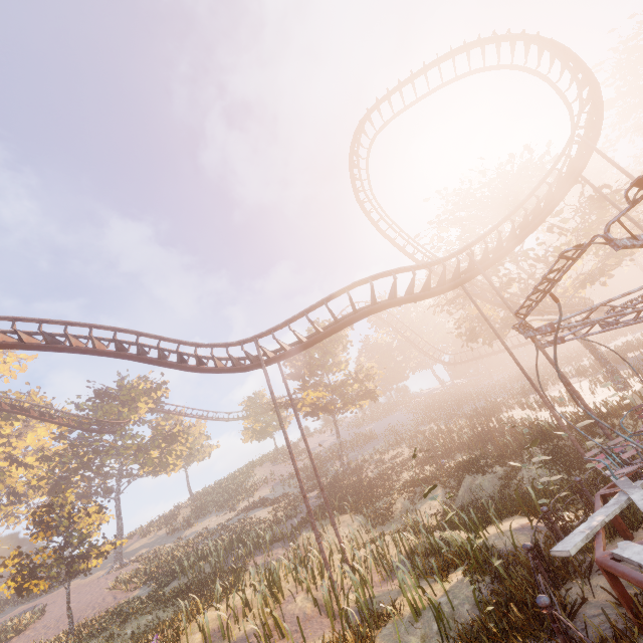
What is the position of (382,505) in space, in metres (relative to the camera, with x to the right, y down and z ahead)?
(3.66, 11.09, 19.34)

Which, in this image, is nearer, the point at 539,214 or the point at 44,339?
the point at 44,339

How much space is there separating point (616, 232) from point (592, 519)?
29.3 meters

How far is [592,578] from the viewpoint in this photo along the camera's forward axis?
553 cm

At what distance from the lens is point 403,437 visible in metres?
35.5

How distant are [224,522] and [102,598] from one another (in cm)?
1107

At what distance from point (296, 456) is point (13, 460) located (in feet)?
115

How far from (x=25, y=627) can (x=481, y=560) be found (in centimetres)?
3199

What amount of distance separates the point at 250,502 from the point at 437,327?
48.4 m

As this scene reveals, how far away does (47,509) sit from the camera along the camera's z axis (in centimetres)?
2102

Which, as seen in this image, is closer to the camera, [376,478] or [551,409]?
[551,409]

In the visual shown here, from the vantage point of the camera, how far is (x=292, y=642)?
26.3 feet

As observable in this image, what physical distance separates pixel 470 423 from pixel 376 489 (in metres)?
12.7

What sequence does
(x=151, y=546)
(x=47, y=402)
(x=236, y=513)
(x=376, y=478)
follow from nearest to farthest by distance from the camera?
1. (x=376, y=478)
2. (x=236, y=513)
3. (x=151, y=546)
4. (x=47, y=402)

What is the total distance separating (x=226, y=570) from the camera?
1786 cm

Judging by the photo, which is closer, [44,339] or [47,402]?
[44,339]

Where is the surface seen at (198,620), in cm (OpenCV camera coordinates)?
(-454, 1103, 1187)

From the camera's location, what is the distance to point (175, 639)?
1098cm

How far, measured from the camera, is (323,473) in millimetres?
35625

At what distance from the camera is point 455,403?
147 feet

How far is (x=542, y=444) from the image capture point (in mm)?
14852

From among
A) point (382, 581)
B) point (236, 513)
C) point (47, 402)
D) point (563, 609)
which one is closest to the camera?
point (563, 609)

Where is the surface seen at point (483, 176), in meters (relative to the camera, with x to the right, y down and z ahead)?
(13.33, -11.92, 26.41)
